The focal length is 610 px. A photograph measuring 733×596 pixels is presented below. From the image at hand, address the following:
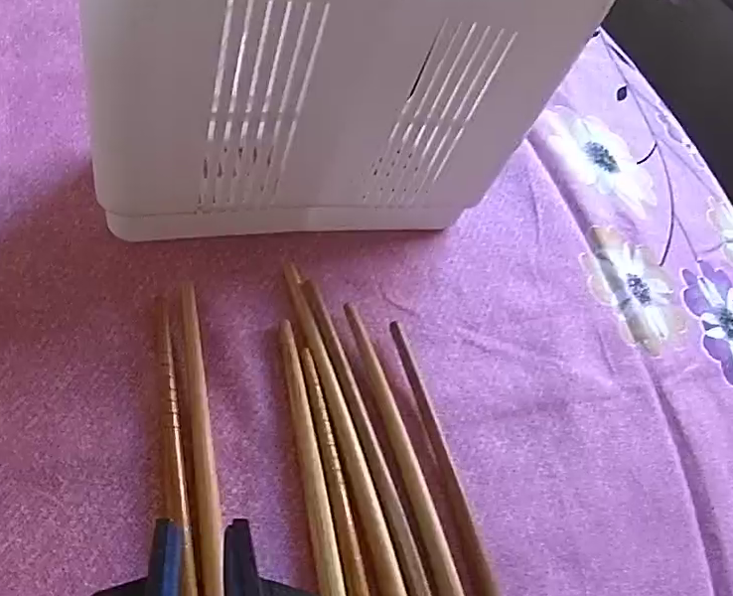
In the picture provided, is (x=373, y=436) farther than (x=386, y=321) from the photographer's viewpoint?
No

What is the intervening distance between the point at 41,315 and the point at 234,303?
6.1 cm

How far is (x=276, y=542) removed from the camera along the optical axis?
155 mm

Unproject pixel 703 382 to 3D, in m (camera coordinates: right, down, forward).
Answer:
(0.158, 0.031, 0.250)

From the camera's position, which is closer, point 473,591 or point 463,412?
point 473,591

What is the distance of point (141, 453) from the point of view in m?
0.15

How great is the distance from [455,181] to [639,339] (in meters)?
0.11

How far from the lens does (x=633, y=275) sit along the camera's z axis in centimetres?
26.5

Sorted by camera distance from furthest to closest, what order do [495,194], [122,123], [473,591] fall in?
[495,194]
[473,591]
[122,123]

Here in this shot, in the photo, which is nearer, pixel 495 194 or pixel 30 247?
pixel 30 247

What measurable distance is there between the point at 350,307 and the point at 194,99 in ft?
0.28

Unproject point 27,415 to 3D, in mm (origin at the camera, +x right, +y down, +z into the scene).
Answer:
(-94, 32, 149)

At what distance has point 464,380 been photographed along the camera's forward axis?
0.20m

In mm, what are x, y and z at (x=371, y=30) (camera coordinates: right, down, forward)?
(5, -64, 138)

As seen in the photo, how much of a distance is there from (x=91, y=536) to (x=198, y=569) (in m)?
0.03

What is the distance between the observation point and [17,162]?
19.3cm

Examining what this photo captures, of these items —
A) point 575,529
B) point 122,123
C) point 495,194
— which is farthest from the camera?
point 495,194

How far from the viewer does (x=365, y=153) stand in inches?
7.08

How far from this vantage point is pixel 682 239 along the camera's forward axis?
0.30m

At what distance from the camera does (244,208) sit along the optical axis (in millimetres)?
187

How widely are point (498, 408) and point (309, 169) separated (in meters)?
0.10

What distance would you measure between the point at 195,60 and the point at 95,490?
11.4cm

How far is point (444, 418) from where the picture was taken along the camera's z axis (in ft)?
0.63
